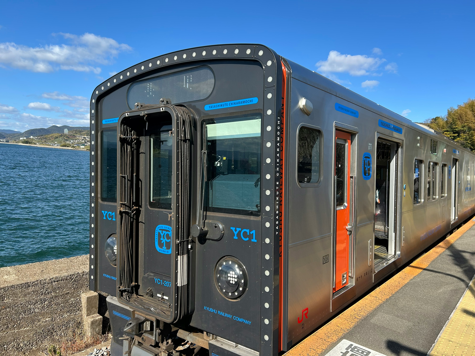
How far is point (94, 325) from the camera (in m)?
4.418
